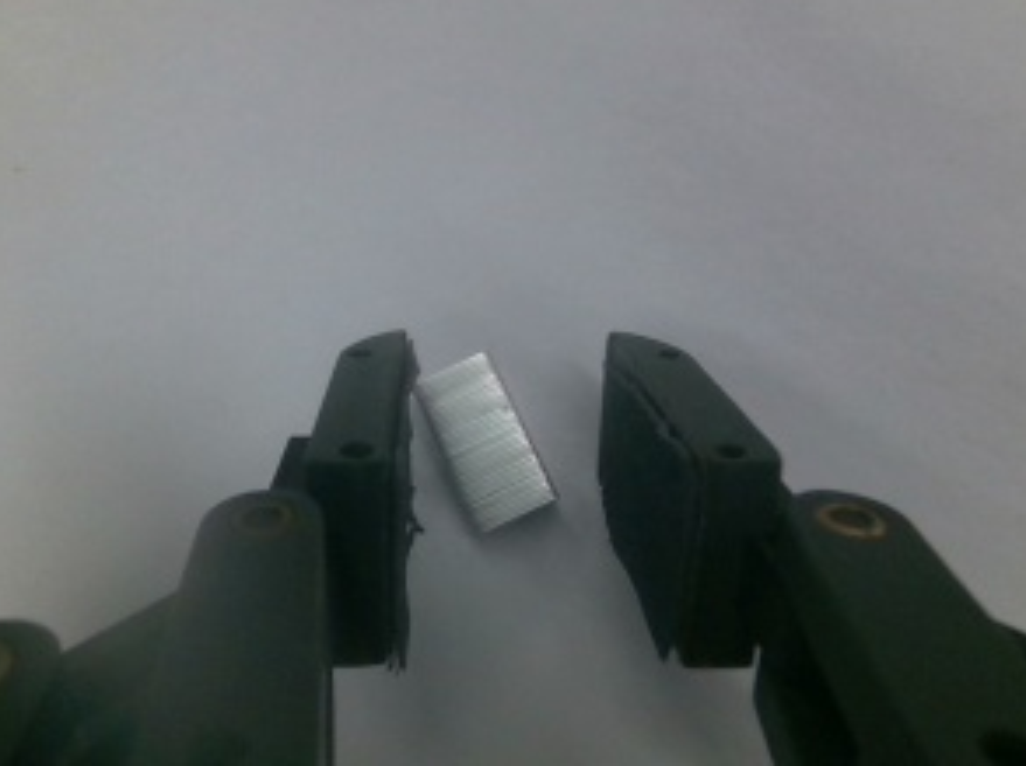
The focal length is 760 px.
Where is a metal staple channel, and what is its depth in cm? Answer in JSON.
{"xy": [505, 491], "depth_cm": 11.6}
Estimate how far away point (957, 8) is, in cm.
12.9
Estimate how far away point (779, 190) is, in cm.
12.4
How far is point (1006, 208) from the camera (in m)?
0.120
